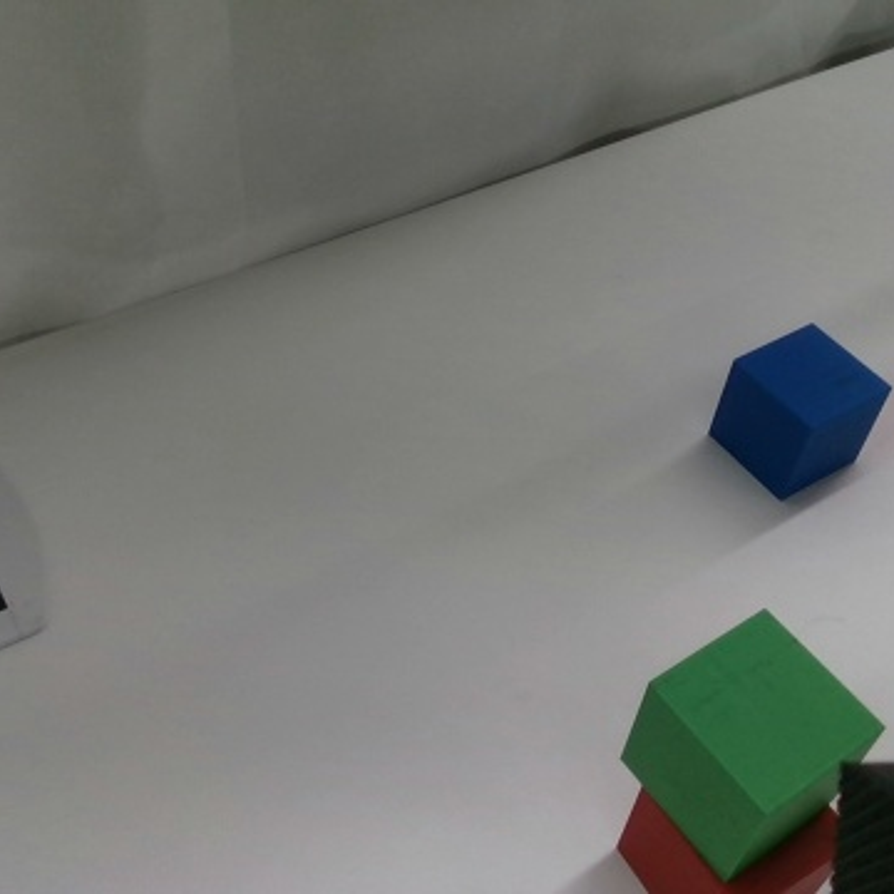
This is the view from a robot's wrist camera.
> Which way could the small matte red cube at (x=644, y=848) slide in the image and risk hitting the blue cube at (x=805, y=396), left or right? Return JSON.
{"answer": "right"}
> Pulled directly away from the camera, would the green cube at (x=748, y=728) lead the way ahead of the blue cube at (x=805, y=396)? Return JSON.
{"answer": "no"}
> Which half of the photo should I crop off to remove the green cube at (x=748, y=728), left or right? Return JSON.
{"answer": "right"}
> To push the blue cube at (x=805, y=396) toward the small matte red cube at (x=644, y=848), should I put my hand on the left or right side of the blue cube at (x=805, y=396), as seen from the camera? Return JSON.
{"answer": "right"}
